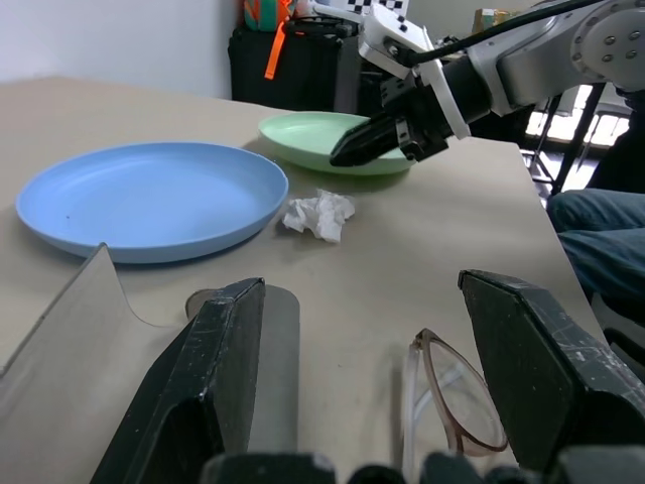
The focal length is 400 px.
How far is pixel 460,239 from where the picture was taken, in inches? Format: JSON
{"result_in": 11.7}

What's the camera depth reading for pixel 278,146, in inches? Format: JSON
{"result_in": 15.0}

Measure the straight-line distance from pixel 278,146 to pixel 296,52. Measure in inches. Format: JSON
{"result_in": 32.8}

Can you tell how far pixel 238,449 is from the camera, in inches? Format: JSON
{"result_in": 2.7}

What's the camera depth reading for pixel 404,199, in inches? Format: JSON
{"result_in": 13.5}

How far away does pixel 296,52 sit from the point where this was shot, in inches? Format: JSON
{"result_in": 42.9}

What is the distance between the camera and pixel 201,331, in inches? Format: JSON
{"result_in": 2.8}

